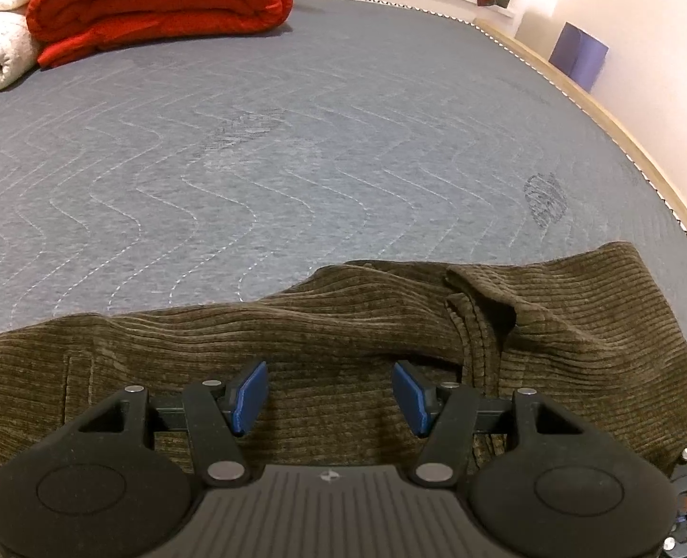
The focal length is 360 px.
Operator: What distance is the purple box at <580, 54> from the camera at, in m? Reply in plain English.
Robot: Measured from the camera, the purple box at <580, 54> is 0.869 metres away.
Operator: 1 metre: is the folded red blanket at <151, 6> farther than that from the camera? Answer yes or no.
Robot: no
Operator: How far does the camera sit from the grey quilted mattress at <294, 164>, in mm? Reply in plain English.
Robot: The range from the camera to the grey quilted mattress at <294, 164> is 357 millimetres.
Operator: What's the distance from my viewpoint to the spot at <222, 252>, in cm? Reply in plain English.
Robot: The spot at <222, 252> lies at roughly 27.7 centimetres from the camera.
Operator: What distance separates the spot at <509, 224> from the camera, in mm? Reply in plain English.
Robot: From the viewpoint of this photo, the spot at <509, 224> is 368 millimetres away.
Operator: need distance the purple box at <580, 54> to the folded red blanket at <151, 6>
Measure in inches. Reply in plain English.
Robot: distance from the purple box at <580, 54> to the folded red blanket at <151, 6> is roughly 51.6 inches
